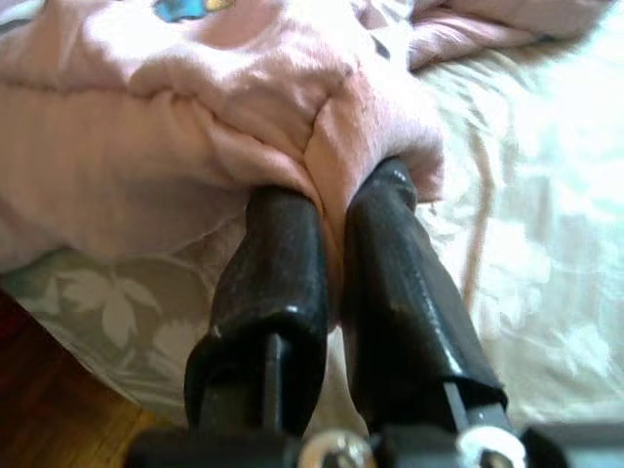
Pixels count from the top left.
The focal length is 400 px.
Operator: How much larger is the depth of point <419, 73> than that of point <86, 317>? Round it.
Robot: 13 cm
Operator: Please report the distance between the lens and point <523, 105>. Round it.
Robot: 44 cm
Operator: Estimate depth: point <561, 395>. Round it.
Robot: 30 cm
